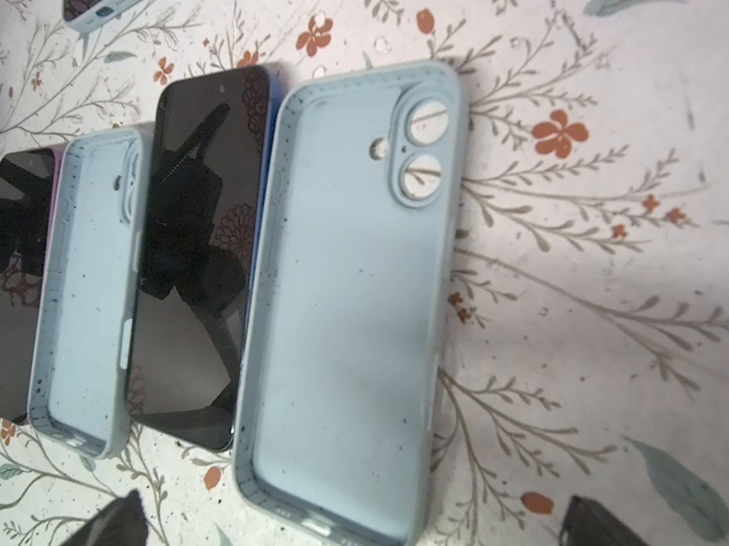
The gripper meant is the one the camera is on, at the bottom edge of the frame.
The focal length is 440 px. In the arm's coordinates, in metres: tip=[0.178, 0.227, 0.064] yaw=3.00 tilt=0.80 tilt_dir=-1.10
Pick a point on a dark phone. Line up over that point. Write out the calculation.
Dark phone: at (216, 112)
Spot straight below the gripper: (432, 472)
Offset right in the image ≈ -0.088 m
Offset up in the image ≈ 0.130 m
Image right, in the arm's axes = (cos(yaw), sin(yaw)) = (cos(3.00), sin(3.00)) = (-0.990, 0.141)
Image up, in the arm's axes = (-sin(yaw), cos(yaw)) = (-0.141, -0.990)
Move = offset right × image right + offset up × image up = -0.088 × (-0.990, 0.141) + 0.130 × (-0.141, -0.990) = (0.069, -0.141) m
Goal = tip + move = (0.178, 0.227) + (0.069, -0.141) = (0.247, 0.086) m
Distance to move = √(0.069² + (-0.141)²) = 0.157 m
Lined up before moving (within 0.02 m)? 0.157 ≥ 0.02, so no
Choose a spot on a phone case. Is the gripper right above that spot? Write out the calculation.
Phone case: at (355, 245)
Spot straight below the gripper: (432, 472)
Offset right in the image ≈ -0.027 m
Offset up in the image ≈ 0.071 m
Image right, in the arm's axes = (cos(yaw), sin(yaw)) = (cos(3.00), sin(3.00)) = (-0.990, 0.141)
Image up, in the arm's axes = (-sin(yaw), cos(yaw)) = (-0.141, -0.990)
Move = offset right × image right + offset up × image up = -0.027 × (-0.990, 0.141) + 0.071 × (-0.141, -0.990) = (0.017, -0.074) m
Goal = tip + move = (0.178, 0.227) + (0.017, -0.074) = (0.195, 0.153) m
Distance to move = √(0.017² + (-0.074)²) = 0.076 m
Lined up (within 0.02 m)? 0.076 ≥ 0.02, so no
